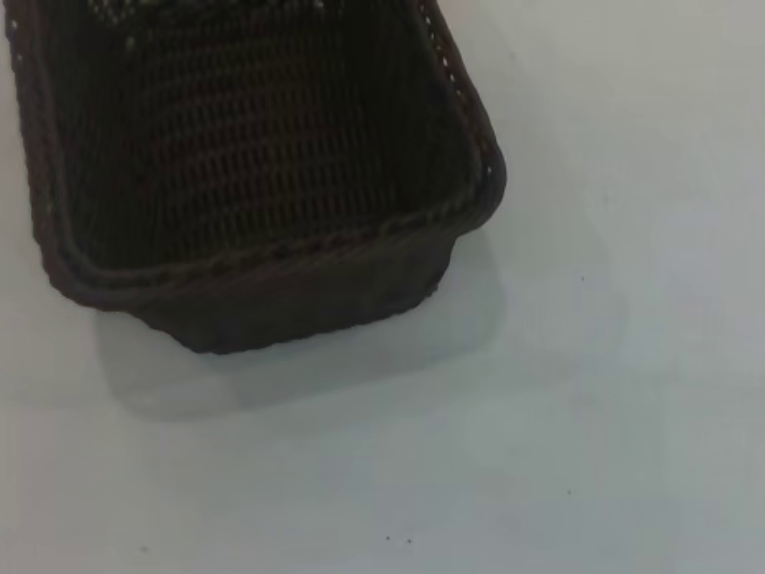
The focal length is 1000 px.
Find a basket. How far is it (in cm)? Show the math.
Location: (279, 272)
Edges: (27, 177), (505, 177)
Size in pixels = 505 − 27 = 478 px
Actual size ≈ 19.8 cm
Depth = focal length × actual size ÷ size in pixels = 1000 × 19.8 ÷ 478 = 41.4 cm
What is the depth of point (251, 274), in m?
0.405
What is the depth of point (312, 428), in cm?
48.3
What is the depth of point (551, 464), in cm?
47.8
